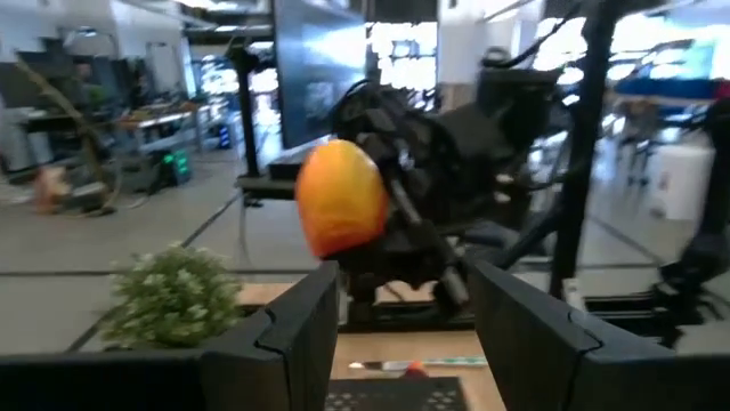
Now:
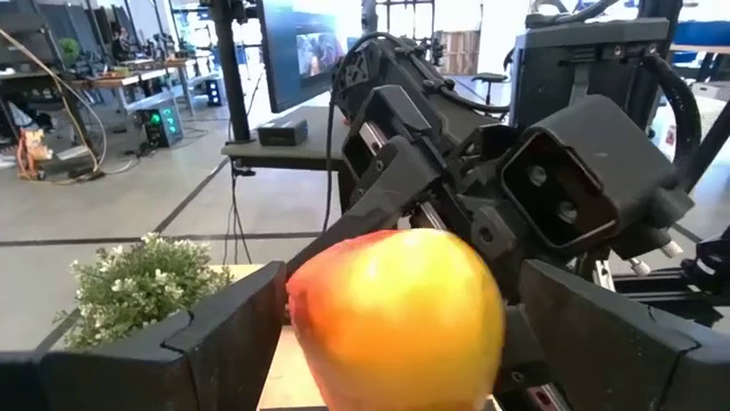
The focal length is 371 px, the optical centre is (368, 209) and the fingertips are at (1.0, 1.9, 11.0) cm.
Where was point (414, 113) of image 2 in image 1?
[386, 122]
